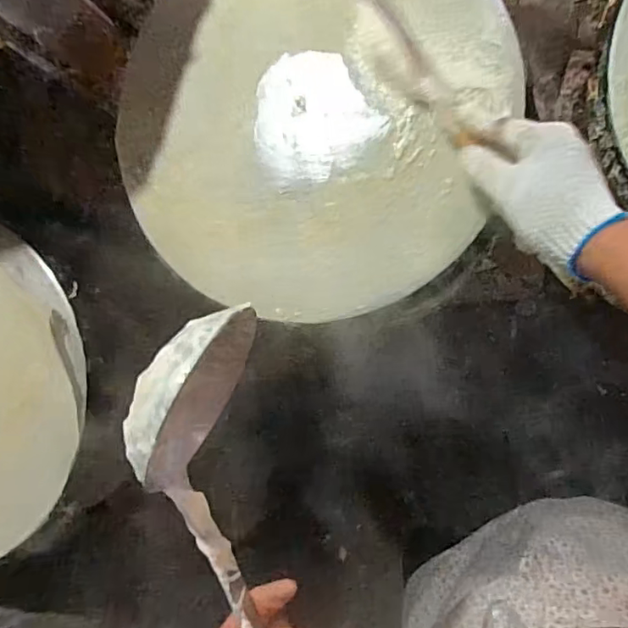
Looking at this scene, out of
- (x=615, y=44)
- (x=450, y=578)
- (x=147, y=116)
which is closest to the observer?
(x=615, y=44)

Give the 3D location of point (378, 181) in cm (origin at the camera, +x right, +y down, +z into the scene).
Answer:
(5.9, -11.8, 49.7)

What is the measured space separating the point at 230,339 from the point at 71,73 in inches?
21.84

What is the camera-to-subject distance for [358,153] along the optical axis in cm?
50.7

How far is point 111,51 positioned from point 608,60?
1.852ft

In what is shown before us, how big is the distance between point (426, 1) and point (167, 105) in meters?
0.261

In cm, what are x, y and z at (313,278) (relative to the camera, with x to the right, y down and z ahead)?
(0.1, -3.2, 51.5)

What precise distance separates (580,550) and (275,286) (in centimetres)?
44.5

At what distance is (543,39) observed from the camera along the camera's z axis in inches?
44.94

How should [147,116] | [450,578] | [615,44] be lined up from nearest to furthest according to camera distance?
[615,44], [147,116], [450,578]

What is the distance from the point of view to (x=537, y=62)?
116.1 cm

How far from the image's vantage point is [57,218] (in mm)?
879

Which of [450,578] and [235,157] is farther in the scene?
[450,578]

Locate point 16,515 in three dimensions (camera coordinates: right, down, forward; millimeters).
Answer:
(-306, 210, 601)

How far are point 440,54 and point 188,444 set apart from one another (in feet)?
1.318

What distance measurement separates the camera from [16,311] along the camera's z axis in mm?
591

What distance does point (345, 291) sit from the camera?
505mm

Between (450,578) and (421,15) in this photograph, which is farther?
(450,578)

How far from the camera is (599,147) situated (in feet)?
1.560

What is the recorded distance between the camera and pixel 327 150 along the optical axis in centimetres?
51.5

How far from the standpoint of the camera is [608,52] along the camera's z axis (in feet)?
1.527

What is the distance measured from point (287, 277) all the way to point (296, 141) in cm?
12.5

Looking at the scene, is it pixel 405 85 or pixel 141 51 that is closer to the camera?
pixel 405 85
